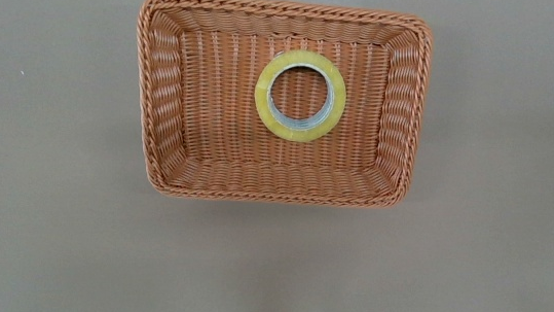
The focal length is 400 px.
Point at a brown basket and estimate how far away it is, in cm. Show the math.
Location: (206, 46)
Endpoints: (140, 91), (420, 113)
Size in pixels = sqrt((420 - 140)^2 + (113 - 91)^2) = 281 px
Physical size: about 34.0 cm
Depth = focal length * physical size / size in pixels = 400 * 34.0 / 281 = 48.4 cm
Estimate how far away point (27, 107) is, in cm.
52.8
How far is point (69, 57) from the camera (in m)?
0.510
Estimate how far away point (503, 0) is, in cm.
51.6
